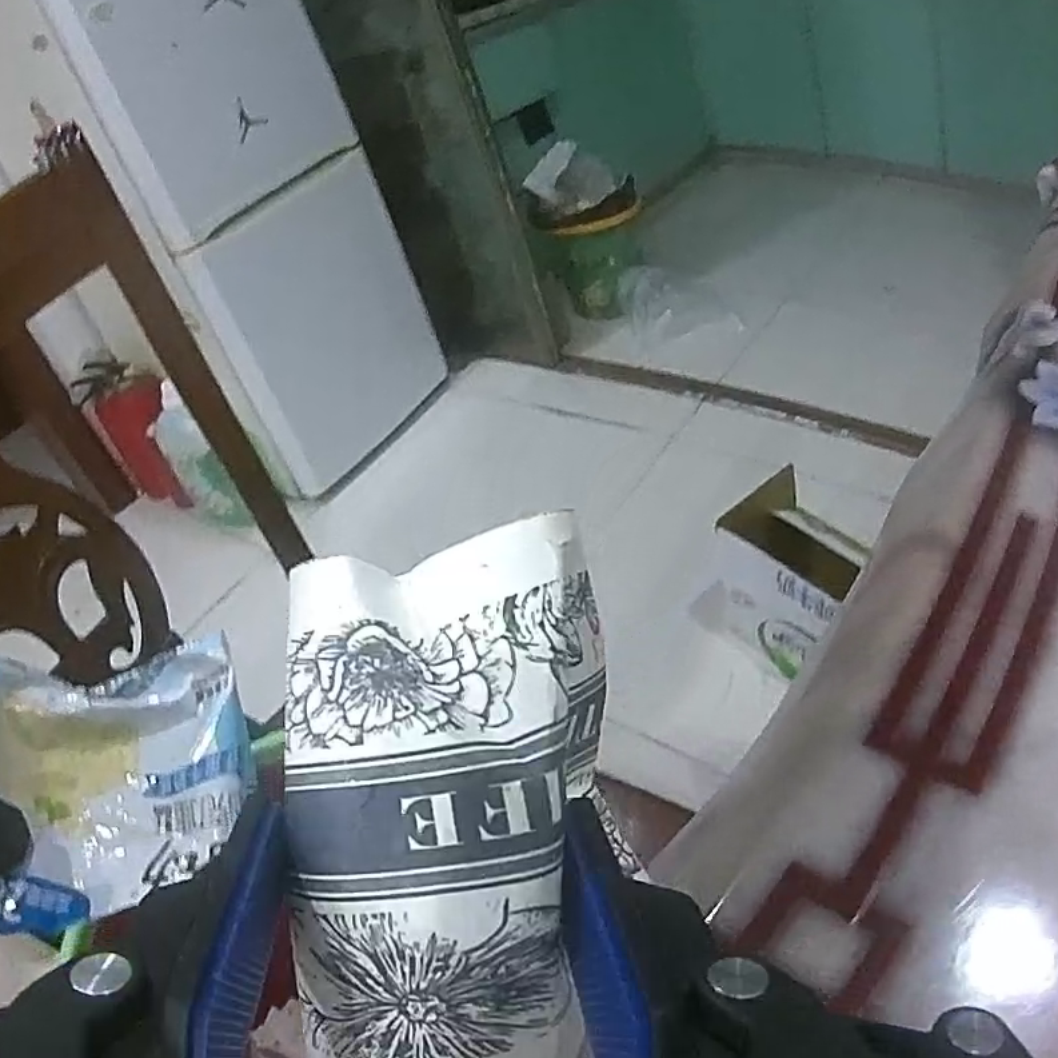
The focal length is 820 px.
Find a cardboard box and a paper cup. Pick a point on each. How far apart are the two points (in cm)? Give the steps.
Cardboard box: at (782, 577), depth ≈ 96.3 cm
Paper cup: at (435, 857), depth ≈ 10.1 cm
Difference across the image ≈ 46.8 cm
Depth difference = 96.3 − 10.1 = 86.2 cm
Straight-line distance = √(difference across the image² + depth difference²) = √(46.8² + 86.2²) = 98.1 cm
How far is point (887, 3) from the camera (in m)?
1.544
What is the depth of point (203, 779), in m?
0.208
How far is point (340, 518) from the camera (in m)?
1.656
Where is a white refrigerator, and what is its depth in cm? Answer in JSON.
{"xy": [202, 163], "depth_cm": 123.0}
